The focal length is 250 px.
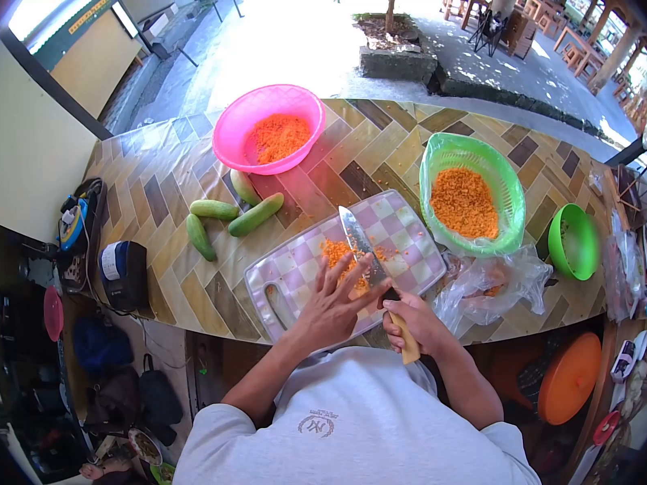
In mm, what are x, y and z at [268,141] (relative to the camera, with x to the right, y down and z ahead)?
(-133, -241, 552)

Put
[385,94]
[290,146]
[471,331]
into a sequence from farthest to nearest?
[385,94], [290,146], [471,331]

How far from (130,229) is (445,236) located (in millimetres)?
752

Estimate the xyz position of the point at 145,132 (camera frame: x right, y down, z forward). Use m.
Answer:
(-0.617, -0.374, 0.631)

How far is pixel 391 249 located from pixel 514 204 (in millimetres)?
274

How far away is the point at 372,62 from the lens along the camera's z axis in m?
1.66

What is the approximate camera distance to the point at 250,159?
0.55 metres

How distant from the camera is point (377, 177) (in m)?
0.52

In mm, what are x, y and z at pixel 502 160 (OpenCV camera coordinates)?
(356, -160, 381)

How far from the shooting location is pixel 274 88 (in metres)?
0.51

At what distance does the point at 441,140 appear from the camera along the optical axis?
0.39m

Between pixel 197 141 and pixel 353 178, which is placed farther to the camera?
pixel 197 141

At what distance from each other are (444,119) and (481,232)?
1.116ft

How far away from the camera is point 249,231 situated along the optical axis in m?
0.49

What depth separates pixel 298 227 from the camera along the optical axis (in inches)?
19.73

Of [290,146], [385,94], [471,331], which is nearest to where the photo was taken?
[471,331]

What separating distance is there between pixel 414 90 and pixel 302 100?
1.90 meters

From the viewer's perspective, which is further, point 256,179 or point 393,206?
point 256,179

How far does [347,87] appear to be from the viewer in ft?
6.10

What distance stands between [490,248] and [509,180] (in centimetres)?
17.1

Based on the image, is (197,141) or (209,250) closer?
(209,250)

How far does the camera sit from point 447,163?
1.500ft

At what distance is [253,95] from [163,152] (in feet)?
1.08
